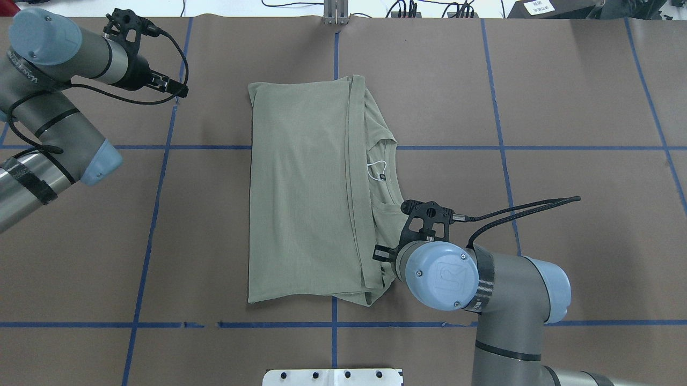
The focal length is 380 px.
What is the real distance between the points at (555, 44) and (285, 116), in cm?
75.8
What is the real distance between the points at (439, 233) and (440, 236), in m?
0.007
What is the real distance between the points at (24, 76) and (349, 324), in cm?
68.0
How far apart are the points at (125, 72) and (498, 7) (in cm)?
110.1
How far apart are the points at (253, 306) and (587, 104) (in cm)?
93.9
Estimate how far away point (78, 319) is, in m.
0.76
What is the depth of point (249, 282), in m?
0.78
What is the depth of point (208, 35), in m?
1.01
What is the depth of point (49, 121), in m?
0.58
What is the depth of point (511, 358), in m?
0.43
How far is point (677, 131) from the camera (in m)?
0.93
